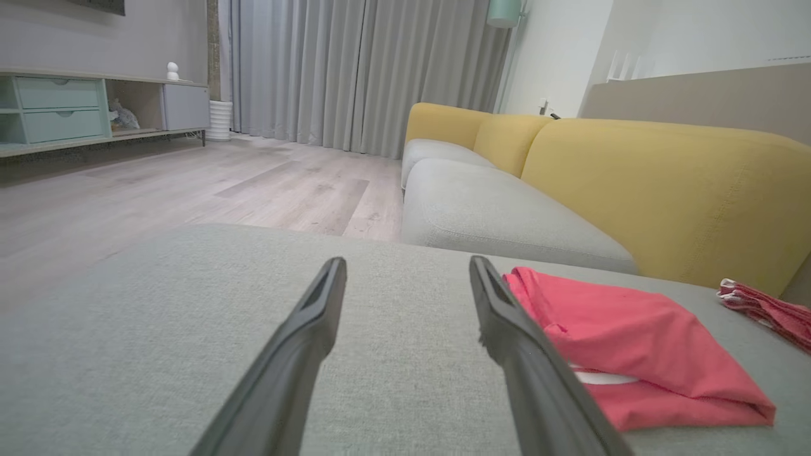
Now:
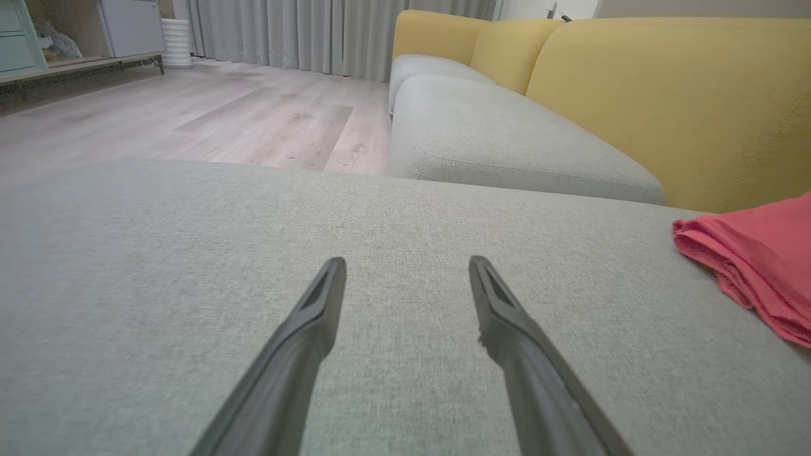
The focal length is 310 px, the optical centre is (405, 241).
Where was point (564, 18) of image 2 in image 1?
[553, 115]
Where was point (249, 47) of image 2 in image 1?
[280, 126]
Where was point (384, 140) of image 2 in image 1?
[396, 211]
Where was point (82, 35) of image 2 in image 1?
[142, 111]
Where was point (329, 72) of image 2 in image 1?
[349, 149]
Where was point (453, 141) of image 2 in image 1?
[456, 217]
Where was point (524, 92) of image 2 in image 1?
[520, 175]
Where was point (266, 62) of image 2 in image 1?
[294, 139]
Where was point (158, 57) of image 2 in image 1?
[202, 131]
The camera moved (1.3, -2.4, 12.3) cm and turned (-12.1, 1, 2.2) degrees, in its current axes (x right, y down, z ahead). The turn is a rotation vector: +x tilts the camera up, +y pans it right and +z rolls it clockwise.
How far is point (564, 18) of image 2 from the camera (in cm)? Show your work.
Same point in image 1: (553, 115)
Lens distortion: small
Corrected for the turn = (553, 115) rotated by (12.1, -1, -2.2) degrees = (557, 25)
Shift in x = 557 - 564 = -7 px, too small to triangulate
Depth by eye ≈ 163.6 cm
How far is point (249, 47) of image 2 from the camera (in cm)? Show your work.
Same point in image 1: (280, 126)
Lens distortion: small
Corrected for the turn = (280, 126) rotated by (12.1, -1, -2.2) degrees = (253, 48)
Shift in x = 253 - 249 = 4 px, too small to triangulate
Depth by eye ≈ 306.2 cm
